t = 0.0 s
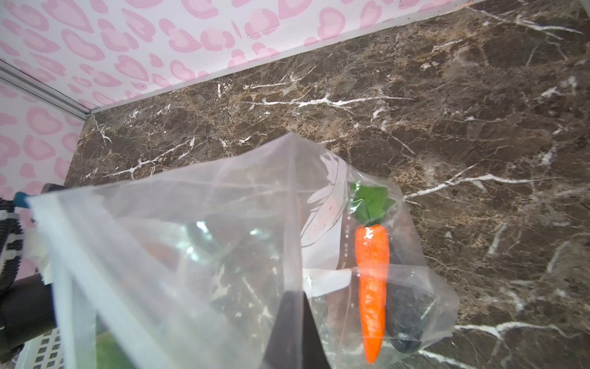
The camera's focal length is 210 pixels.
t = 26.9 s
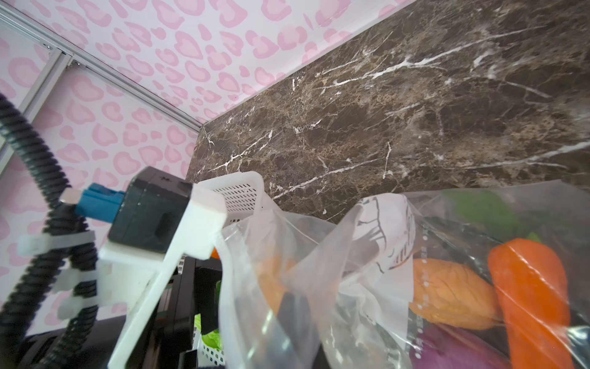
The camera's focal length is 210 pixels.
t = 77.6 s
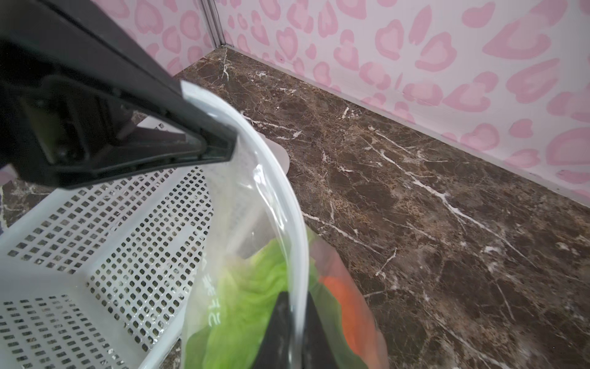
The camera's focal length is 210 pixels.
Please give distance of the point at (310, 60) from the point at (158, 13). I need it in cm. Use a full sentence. Measured point to point, the point at (310, 60) and the point at (158, 13) are 42.6 cm apart.
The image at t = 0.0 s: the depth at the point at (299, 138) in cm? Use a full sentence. From the lens, the point at (299, 138) is about 38.1 cm away.
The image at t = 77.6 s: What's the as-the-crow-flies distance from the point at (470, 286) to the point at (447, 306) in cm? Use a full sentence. The point at (470, 286) and the point at (447, 306) sit about 4.8 cm from each other.
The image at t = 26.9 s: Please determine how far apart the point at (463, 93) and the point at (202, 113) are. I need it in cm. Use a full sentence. The Euclidean distance from the point at (463, 93) to the point at (202, 113) measures 78.3 cm.
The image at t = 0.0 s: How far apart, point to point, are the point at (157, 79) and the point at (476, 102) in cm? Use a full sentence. In the real scene, the point at (157, 79) and the point at (476, 102) are separated by 70.1 cm, point to point.
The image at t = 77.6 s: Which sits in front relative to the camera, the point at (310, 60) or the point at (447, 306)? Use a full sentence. Between the point at (447, 306) and the point at (310, 60), the nearer to the camera turns out to be the point at (447, 306).
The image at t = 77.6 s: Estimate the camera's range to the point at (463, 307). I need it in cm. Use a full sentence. From where the picture was taken, the point at (463, 307) is about 28.4 cm away.
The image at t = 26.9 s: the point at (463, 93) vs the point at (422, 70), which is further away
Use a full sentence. Between the point at (463, 93) and the point at (422, 70), the more distant from the lens is the point at (422, 70).
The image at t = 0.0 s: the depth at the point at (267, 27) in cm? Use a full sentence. In camera coordinates, the point at (267, 27) has a depth of 43.1 cm.
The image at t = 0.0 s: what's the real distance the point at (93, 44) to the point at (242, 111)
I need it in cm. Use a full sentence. The point at (242, 111) lies at a distance from the point at (93, 44) of about 37.1 cm.
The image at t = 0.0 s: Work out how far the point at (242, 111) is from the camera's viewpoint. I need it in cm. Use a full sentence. The z-distance from the camera to the point at (242, 111) is 44.4 cm.
